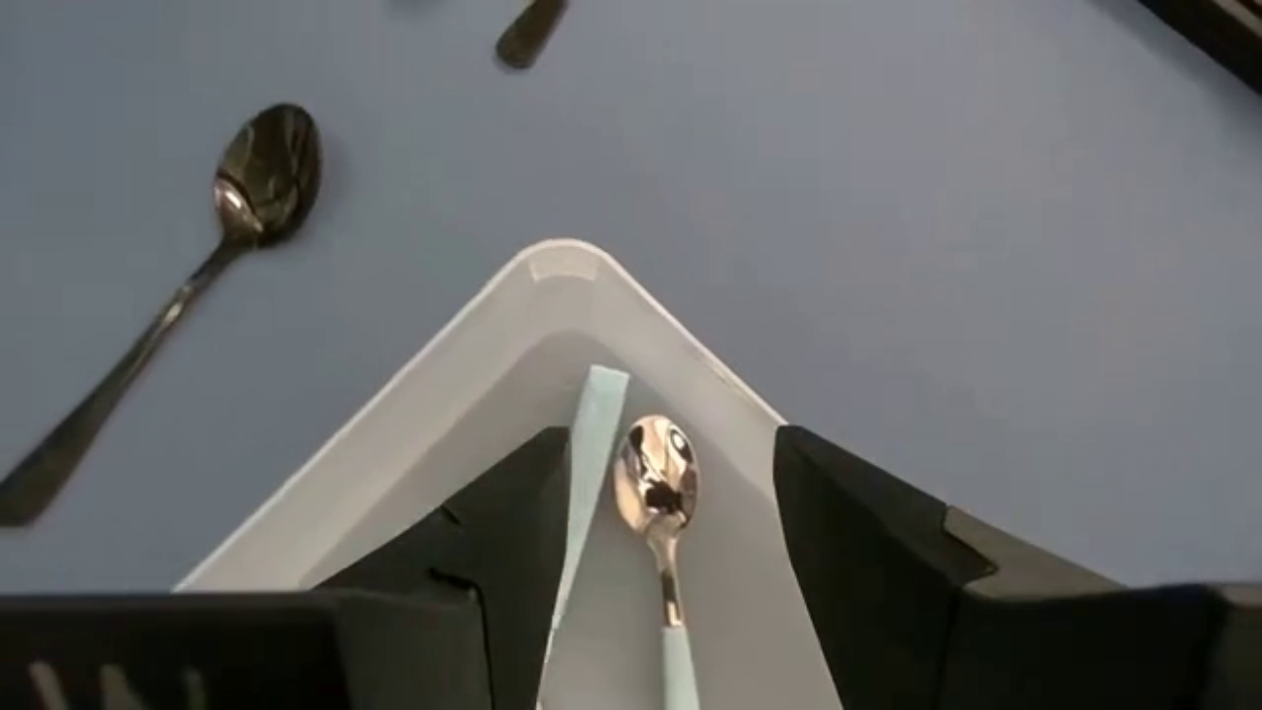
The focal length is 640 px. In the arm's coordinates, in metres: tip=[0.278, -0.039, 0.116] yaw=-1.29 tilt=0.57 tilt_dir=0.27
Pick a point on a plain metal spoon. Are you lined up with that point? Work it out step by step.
Plain metal spoon: pixel (655, 464)
Where the gripper would land: (658, 477)
Offset right in the picture ≈ -0.001 m
Offset up in the picture ≈ 0.004 m
Picture right, in the arm's axes = (cos(yaw), sin(yaw)) = (cos(-1.29), sin(-1.29)) = (0.277, -0.961)
Picture up, in the arm's axes = (-sin(yaw), cos(yaw)) = (0.961, 0.277)
Move = offset right × picture right + offset up × picture up = -0.001 × (0.277, -0.961) + 0.004 × (0.961, 0.277) = (0.004, 0.002) m
Target = tip + move = (0.278, -0.039) + (0.004, 0.002) = (0.282, -0.037) m
Distance to move = √(0.004² + 0.002²) = 0.004 m
Lined up (within 0.02 m)? 0.004 < 0.02, so yes
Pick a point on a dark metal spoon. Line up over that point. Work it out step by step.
Dark metal spoon: pixel (269, 166)
Where the gripper would land: (658, 477)
Offset right in the picture ≈ -0.140 m
Offset up in the picture ≈ 0.109 m
Picture right, in the arm's axes = (cos(yaw), sin(yaw)) = (cos(-1.29), sin(-1.29)) = (0.277, -0.961)
Picture up, in the arm's axes = (-sin(yaw), cos(yaw)) = (0.961, 0.277)
Move = offset right × picture right + offset up × picture up = -0.140 × (0.277, -0.961) + 0.109 × (0.961, 0.277) = (0.066, 0.165) m
Target = tip + move = (0.278, -0.039) + (0.066, 0.165) = (0.344, 0.126) m
Distance to move = √(0.066² + 0.165²) = 0.178 m
Lined up before the move (within 0.02 m)? 0.178 ≥ 0.02, so no
